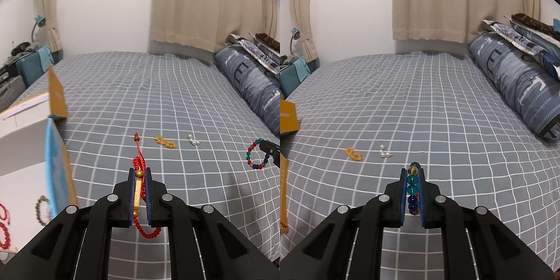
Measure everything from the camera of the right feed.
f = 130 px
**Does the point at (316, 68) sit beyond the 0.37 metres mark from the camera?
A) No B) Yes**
B

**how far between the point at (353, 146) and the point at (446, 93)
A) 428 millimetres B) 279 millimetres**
A

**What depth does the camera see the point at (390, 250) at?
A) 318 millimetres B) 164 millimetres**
B

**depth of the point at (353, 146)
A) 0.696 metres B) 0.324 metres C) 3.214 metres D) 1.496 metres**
B

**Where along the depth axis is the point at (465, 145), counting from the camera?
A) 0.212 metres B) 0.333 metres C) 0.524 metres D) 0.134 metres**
B

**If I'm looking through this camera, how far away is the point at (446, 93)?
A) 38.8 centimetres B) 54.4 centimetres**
B

